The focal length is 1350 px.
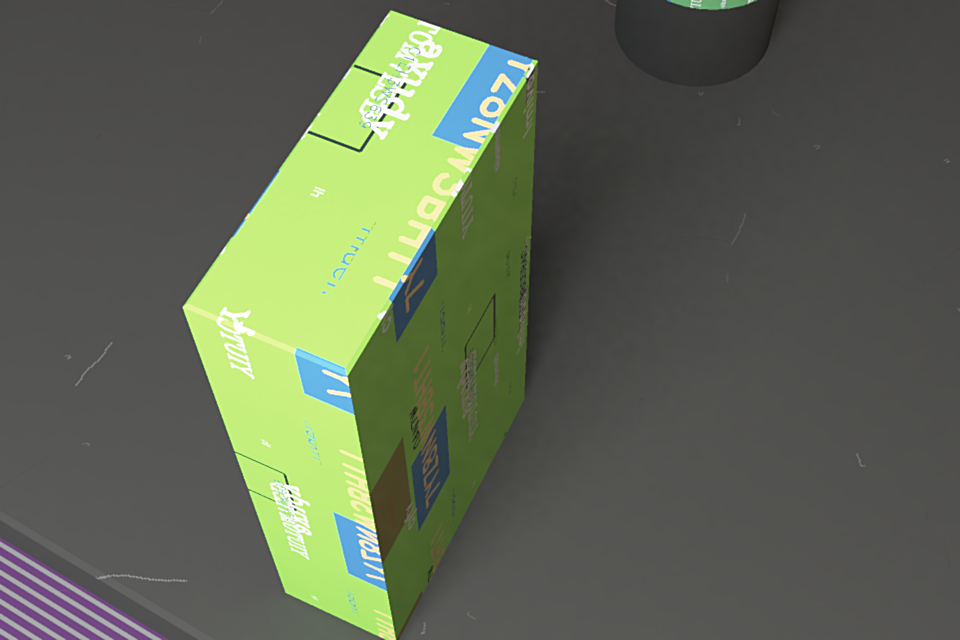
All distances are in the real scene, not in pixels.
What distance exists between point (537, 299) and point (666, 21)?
114mm

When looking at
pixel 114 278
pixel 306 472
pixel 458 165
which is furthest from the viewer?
pixel 114 278

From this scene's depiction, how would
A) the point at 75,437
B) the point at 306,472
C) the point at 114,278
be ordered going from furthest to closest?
the point at 114,278 → the point at 75,437 → the point at 306,472

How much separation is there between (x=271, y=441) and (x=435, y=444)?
0.054 m

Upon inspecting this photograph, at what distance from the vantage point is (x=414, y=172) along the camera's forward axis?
0.285 m

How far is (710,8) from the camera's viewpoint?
1.550 ft

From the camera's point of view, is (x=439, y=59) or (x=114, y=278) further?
(x=114, y=278)

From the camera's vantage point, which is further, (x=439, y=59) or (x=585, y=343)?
(x=585, y=343)

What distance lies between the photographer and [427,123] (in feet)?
0.958

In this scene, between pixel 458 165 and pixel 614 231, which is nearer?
pixel 458 165

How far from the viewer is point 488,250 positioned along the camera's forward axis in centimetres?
32.4

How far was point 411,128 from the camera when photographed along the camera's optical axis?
0.291m

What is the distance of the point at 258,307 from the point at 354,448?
0.040 meters

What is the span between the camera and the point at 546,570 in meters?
0.406

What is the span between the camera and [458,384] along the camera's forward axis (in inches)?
13.61

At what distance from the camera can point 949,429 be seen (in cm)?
43.0

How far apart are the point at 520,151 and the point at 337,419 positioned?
81 millimetres

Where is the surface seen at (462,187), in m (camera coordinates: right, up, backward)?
(-0.004, 0.028, -0.285)

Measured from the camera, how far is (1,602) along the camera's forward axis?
1.314m

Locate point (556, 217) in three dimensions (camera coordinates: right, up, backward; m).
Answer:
(0.027, 0.036, -0.475)

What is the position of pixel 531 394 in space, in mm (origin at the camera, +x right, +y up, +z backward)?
(17, -24, -438)

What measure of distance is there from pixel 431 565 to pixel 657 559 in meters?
0.068

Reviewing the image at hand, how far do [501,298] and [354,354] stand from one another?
99mm
